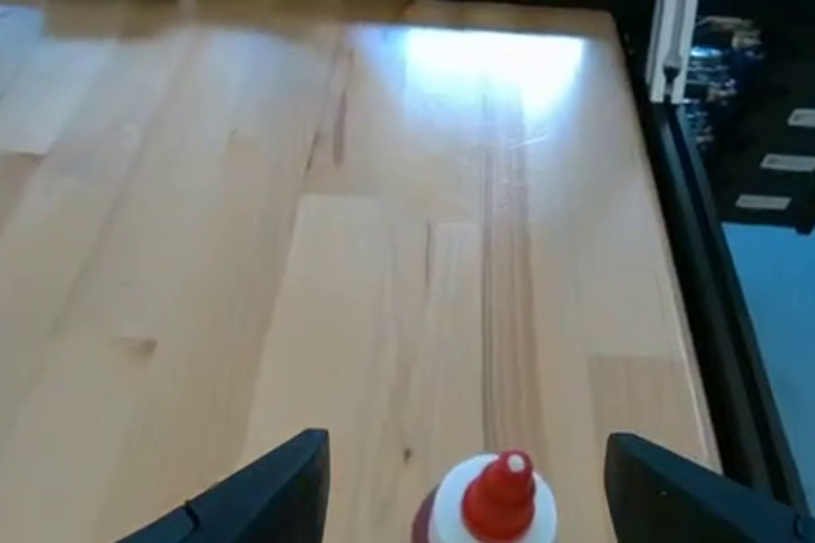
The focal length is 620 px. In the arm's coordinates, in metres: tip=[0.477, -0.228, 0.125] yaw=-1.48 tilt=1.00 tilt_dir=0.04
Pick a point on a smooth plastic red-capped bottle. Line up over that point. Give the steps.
Smooth plastic red-capped bottle: pixel (486, 517)
Where the gripper would land: (447, 520)
Offset right in the picture ≈ 0.007 m
Offset up in the picture ≈ -0.002 m
Picture right, in the arm's axes = (cos(yaw), sin(yaw)) = (cos(-1.48), sin(-1.48)) = (0.091, -0.996)
Picture up, in the arm's axes = (-sin(yaw), cos(yaw)) = (0.996, 0.091)
Move = offset right * picture right + offset up * picture up = 0.007 * (0.091, -0.996) + (-0.002) * (0.996, 0.091) = (-0.001, -0.007) m
Goal = tip + move = (0.477, -0.228) + (-0.001, -0.007) = (0.476, -0.235) m
Distance to move = sqrt((-0.001)^2 + (-0.007)^2) = 0.007 m
Lined up already (within 0.02 m)? 0.007 < 0.02, so yes
